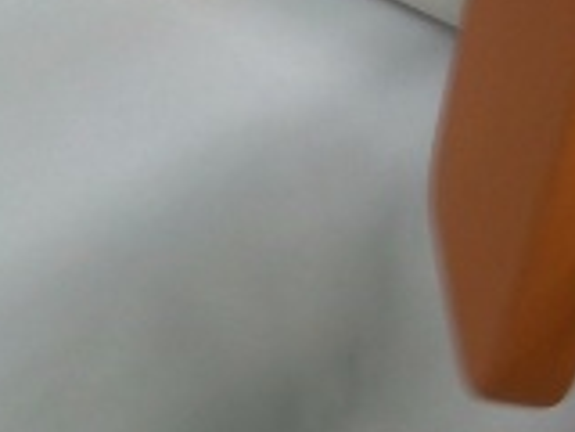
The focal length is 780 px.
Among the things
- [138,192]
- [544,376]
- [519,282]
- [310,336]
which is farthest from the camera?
[138,192]

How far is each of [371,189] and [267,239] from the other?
0.044 metres

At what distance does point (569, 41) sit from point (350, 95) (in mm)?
228

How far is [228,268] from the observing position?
25.1cm

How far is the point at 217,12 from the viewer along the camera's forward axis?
1.146 ft

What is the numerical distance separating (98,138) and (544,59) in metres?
0.219

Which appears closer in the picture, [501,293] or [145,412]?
[501,293]

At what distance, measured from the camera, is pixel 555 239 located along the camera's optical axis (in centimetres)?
9.3

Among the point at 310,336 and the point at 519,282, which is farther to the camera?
the point at 310,336

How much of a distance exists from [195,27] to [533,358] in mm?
259

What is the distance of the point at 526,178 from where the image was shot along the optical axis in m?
0.096

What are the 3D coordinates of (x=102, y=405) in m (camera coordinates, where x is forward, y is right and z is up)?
(0.215, -0.052, -0.053)

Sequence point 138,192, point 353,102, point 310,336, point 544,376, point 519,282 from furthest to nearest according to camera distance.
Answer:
point 353,102 → point 138,192 → point 310,336 → point 544,376 → point 519,282

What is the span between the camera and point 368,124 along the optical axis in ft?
0.995

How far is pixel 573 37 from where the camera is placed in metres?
0.087

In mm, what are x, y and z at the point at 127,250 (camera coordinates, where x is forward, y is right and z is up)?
(253, -53, -11)

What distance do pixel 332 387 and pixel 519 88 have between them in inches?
5.55

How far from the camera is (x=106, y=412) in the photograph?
215 mm

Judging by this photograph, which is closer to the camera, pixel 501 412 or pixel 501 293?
pixel 501 293

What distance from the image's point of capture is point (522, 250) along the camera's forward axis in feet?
0.311

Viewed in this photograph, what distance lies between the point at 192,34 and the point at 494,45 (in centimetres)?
23.5

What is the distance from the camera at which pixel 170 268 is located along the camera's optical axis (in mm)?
249

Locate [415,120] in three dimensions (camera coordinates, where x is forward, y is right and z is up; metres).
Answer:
(0.306, 0.047, 0.036)
